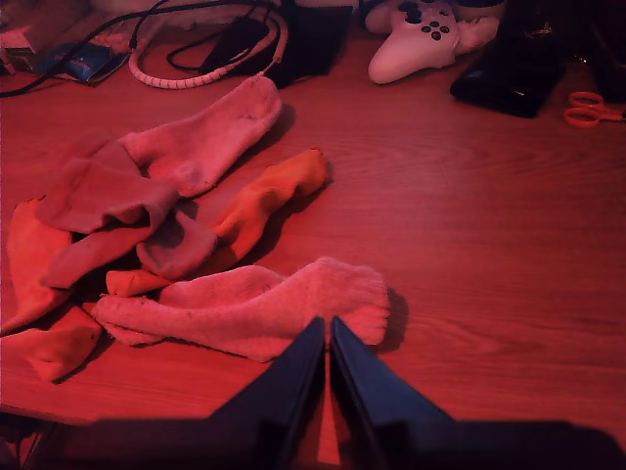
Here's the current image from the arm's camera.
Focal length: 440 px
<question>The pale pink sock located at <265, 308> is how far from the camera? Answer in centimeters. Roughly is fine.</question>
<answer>The depth is 27cm.</answer>
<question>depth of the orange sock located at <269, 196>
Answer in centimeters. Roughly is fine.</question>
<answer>It's 37cm away.</answer>
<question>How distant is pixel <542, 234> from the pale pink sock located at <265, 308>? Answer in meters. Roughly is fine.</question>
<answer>Straight line: 0.23m.</answer>
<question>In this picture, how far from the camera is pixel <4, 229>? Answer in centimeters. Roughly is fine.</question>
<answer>Looks like 44cm.</answer>
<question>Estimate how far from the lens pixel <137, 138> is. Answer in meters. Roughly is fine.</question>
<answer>Looks like 0.46m.</answer>
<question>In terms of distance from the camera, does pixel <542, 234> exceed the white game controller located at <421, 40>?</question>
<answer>no</answer>
